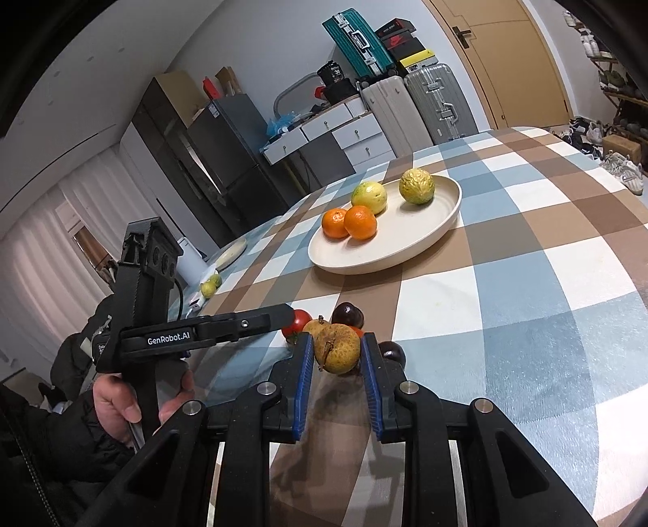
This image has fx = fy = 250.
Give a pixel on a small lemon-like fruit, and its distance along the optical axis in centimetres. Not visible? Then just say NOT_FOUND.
210,286, 82.9 cm
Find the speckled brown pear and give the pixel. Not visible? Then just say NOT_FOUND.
337,348
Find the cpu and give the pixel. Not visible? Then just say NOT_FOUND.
NOT_FOUND
